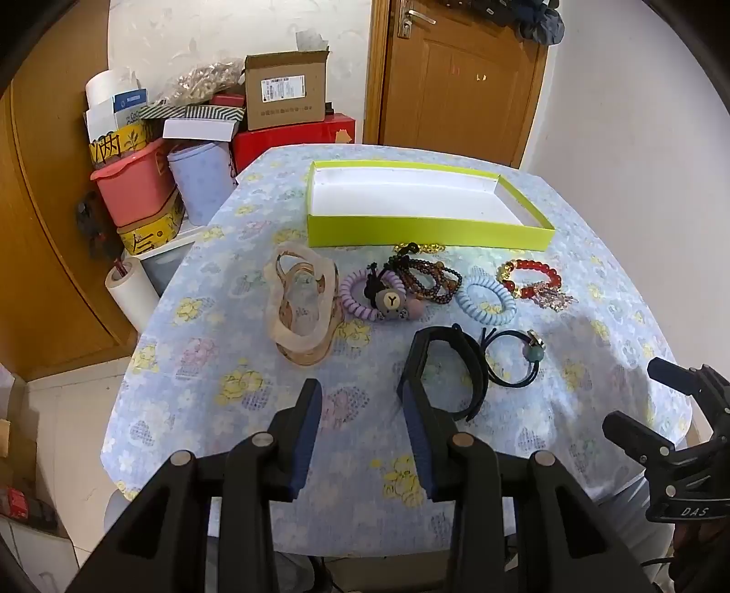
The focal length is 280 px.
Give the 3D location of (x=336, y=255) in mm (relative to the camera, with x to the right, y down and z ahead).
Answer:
(-22, -51, 245)

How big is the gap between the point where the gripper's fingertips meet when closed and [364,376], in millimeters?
41

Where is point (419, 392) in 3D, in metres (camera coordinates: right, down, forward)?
(0.022, 0.030, 0.101)

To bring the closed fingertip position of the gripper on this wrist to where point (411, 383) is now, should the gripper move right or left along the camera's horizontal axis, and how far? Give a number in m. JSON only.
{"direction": "right", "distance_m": 0.020}

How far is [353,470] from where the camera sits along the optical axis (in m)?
0.132

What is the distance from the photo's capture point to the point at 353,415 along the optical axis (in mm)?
154

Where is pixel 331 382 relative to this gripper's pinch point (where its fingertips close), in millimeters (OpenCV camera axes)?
(-18, 7, 37)

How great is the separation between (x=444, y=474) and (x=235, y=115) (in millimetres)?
857

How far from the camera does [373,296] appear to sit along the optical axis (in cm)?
20.3

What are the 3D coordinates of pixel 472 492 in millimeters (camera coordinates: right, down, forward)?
(28, 44, 55)

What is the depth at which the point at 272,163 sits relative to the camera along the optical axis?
40.2 centimetres

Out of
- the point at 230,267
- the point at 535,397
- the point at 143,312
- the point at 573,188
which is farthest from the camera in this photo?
the point at 573,188

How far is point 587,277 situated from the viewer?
26.0cm

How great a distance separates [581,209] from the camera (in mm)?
998

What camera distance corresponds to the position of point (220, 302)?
0.203 m

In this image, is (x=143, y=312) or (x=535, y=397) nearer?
(x=535, y=397)

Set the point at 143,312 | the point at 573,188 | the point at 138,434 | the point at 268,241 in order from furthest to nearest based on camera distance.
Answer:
the point at 573,188
the point at 143,312
the point at 268,241
the point at 138,434

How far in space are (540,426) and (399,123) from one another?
43.82 inches

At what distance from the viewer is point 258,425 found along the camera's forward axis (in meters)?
0.145

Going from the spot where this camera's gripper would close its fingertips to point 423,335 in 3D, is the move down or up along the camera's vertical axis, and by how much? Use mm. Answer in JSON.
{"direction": "up", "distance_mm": 21}

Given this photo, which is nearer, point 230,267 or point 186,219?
point 230,267

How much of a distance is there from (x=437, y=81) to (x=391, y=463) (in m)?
1.212

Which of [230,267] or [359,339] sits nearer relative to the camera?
[359,339]

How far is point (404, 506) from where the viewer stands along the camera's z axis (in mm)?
119

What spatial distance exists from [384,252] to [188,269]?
187 millimetres

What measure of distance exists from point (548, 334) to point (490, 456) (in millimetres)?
183

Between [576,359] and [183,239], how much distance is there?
3.008 ft
